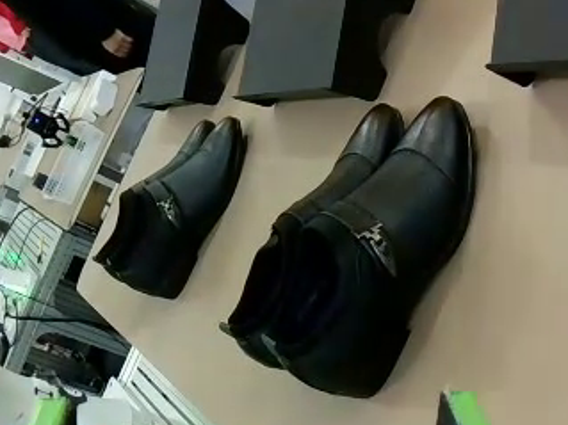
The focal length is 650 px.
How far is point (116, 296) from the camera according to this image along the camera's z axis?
103.5 cm

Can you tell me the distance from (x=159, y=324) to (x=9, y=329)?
1.46 metres

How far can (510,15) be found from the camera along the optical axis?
1.543ft

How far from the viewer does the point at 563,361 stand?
39.8 centimetres

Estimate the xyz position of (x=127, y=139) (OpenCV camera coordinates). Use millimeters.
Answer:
(-513, -243, 2080)

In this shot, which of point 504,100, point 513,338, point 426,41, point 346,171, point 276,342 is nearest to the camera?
point 513,338

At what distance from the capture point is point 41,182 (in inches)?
99.07

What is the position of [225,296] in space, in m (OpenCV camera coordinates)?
(-0.070, 0.100, 0.767)

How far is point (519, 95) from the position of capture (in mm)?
525

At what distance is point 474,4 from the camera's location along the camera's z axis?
620mm

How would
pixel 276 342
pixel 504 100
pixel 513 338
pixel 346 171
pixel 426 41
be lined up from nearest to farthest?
pixel 513 338 < pixel 276 342 < pixel 504 100 < pixel 346 171 < pixel 426 41

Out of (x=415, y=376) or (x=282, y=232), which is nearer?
(x=415, y=376)

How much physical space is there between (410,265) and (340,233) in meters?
0.06

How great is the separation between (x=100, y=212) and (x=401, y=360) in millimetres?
1740

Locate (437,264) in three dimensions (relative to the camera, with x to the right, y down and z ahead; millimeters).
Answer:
(122, 40, 506)

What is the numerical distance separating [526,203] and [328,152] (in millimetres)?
287

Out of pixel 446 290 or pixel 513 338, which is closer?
pixel 513 338

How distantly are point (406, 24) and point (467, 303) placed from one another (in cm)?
35.3

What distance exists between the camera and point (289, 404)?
0.60 metres

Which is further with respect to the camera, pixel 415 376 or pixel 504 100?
pixel 504 100

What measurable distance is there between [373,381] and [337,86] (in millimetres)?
309

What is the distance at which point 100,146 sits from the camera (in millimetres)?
2088

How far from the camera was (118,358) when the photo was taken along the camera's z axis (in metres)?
2.58
